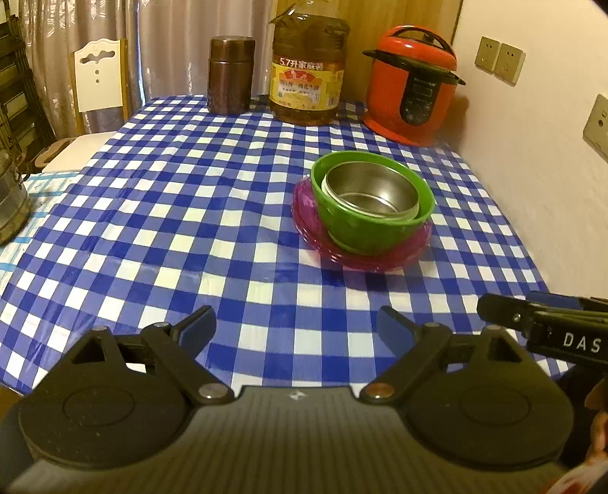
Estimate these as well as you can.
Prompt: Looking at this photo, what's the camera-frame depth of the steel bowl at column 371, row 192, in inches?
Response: 14.5 inches

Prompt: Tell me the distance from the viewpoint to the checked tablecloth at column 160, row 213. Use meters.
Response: 0.373 meters

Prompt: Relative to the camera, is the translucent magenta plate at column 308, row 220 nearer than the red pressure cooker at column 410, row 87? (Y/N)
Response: Y

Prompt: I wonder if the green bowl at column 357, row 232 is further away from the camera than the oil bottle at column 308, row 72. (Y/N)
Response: N

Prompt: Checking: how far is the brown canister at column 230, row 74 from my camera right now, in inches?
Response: 22.4 inches

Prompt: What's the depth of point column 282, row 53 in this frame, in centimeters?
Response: 50.8 centimeters

